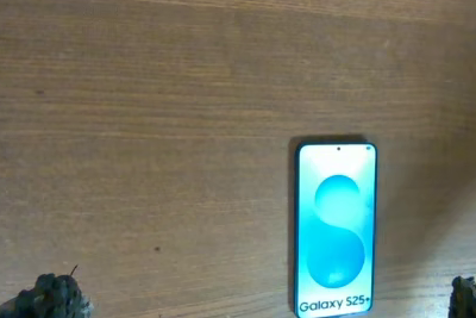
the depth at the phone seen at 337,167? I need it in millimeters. Roughly 337 millimeters
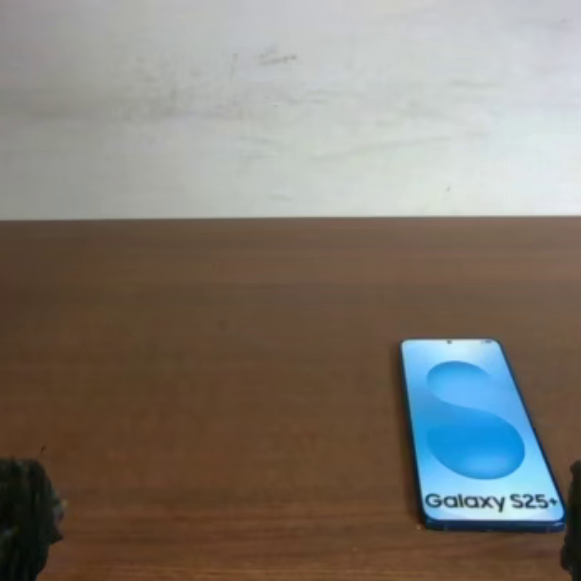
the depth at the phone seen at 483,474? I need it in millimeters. Roughly 300 millimeters
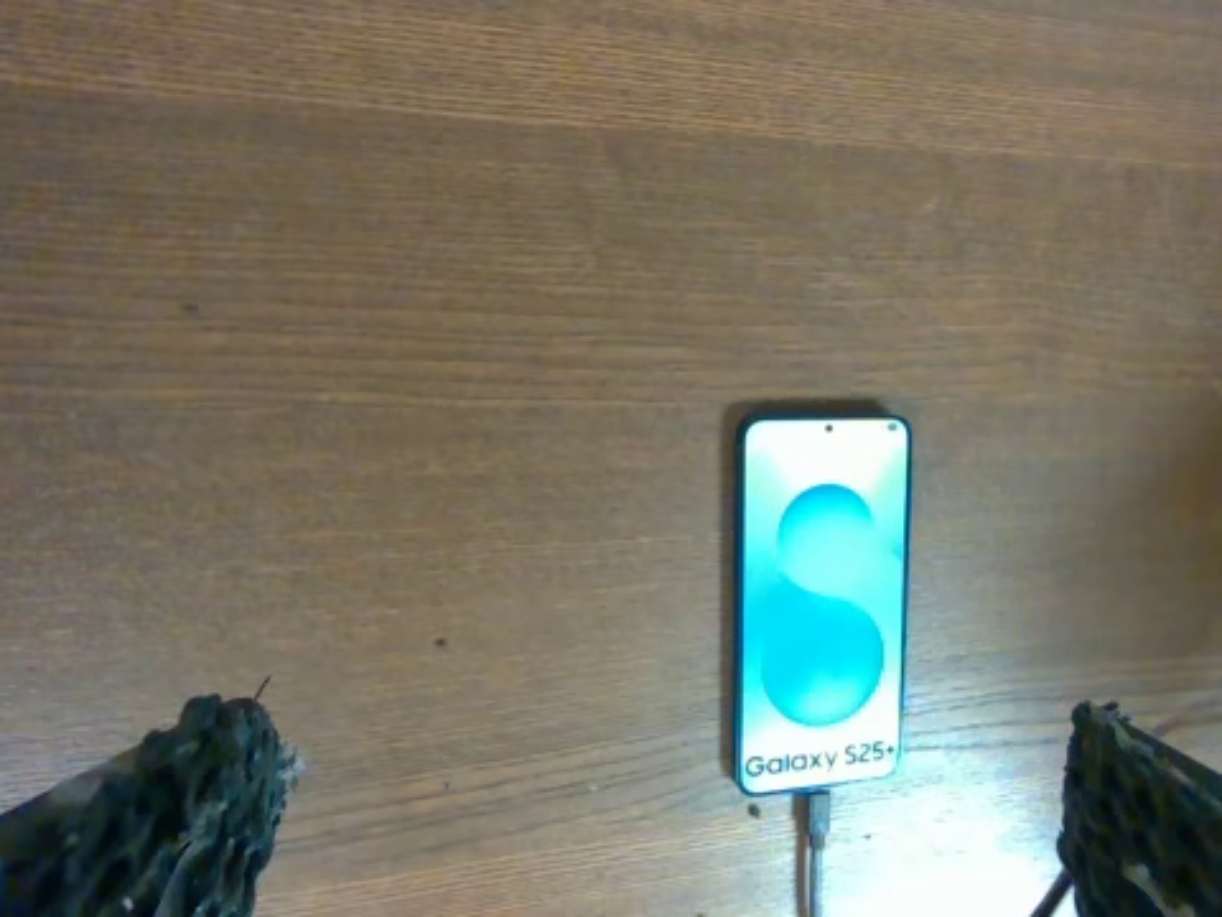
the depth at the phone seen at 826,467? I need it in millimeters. Roughly 337 millimeters
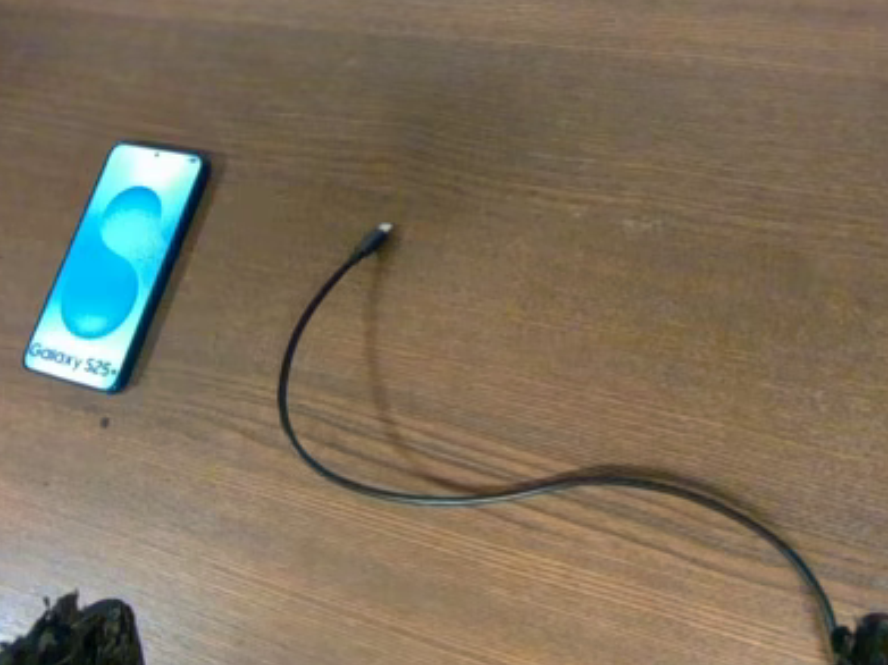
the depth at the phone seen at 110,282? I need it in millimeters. Roughly 452 millimeters
